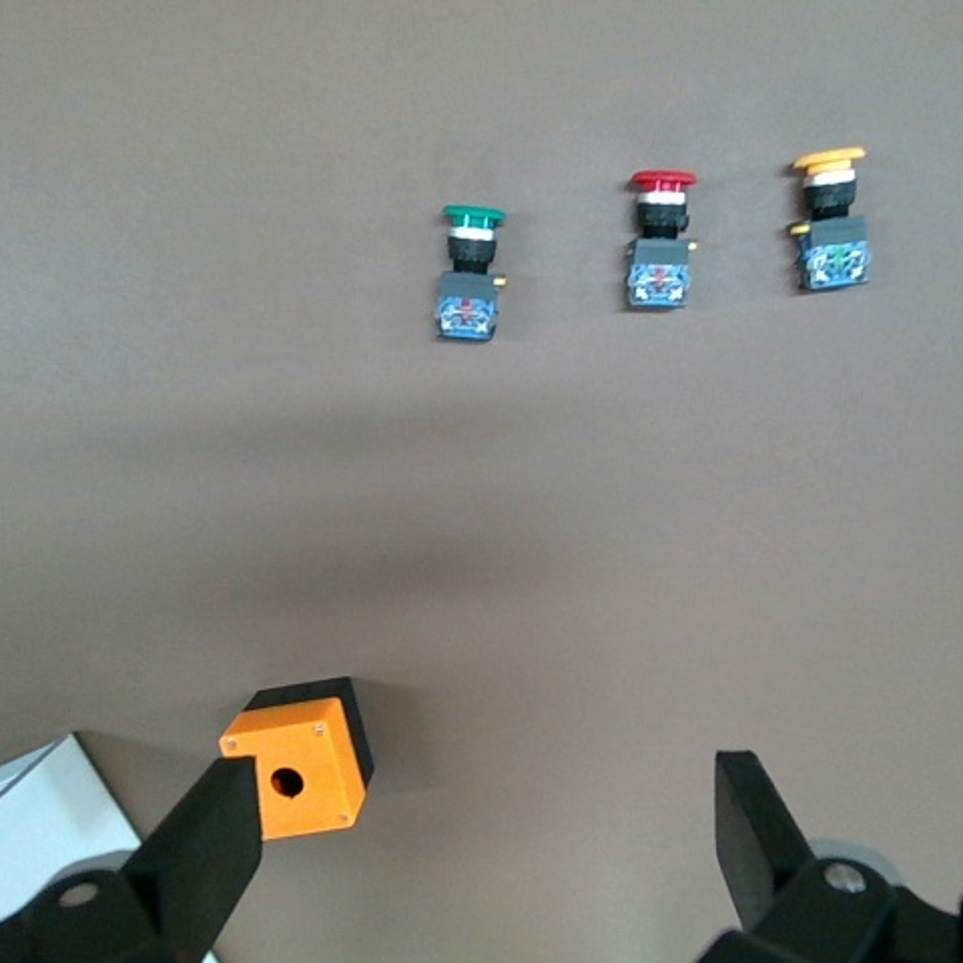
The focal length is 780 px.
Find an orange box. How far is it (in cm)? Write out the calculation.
Pixel: (297, 757)
Edge pixels: (282, 688), (311, 834)
Span in the image = sqrt((311 - 282)^2 + (834 - 688)^2) = 149 px
True span ≈ 9.7 cm
Depth = focal length * true span / span in the image = 780 * 9.7 / 149 = 50.8 cm
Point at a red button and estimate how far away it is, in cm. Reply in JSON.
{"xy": [659, 239], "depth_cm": 45.2}
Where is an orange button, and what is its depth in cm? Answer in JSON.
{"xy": [827, 217], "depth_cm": 45.5}
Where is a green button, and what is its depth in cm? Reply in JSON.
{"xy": [472, 273], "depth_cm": 46.0}
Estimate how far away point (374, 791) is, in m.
0.568
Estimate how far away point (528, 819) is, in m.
0.570
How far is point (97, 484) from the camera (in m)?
0.521
